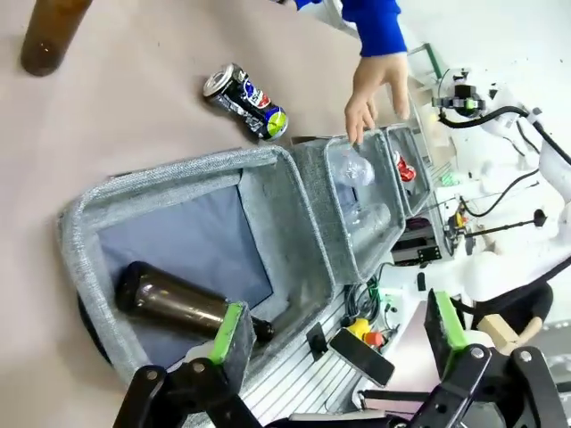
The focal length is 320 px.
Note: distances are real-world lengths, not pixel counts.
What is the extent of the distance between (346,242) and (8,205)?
41.4 cm

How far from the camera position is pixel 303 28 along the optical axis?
2.257 ft

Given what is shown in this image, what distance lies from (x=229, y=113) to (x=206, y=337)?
1.027 ft

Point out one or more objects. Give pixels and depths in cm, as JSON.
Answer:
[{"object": "black can", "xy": [245, 89], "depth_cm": 42.1}]

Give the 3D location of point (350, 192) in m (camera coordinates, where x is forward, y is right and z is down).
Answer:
(0.671, 0.135, -0.057)

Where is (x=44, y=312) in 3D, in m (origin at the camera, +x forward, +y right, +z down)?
(0.228, -0.222, 0.086)

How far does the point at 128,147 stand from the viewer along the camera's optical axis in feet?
1.071

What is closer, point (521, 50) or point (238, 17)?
point (238, 17)

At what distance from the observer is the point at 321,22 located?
778 mm

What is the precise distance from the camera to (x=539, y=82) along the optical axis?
7.191ft

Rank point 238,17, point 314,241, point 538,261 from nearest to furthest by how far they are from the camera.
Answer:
1. point 314,241
2. point 238,17
3. point 538,261

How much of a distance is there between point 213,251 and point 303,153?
187mm

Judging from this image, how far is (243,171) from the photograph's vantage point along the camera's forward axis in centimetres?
43.0

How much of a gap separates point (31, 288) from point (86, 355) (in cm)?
8.3

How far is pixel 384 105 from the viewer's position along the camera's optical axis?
99.6 cm

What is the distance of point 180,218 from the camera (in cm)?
36.0

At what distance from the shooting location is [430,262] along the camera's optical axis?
949mm

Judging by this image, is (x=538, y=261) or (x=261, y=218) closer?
(x=261, y=218)
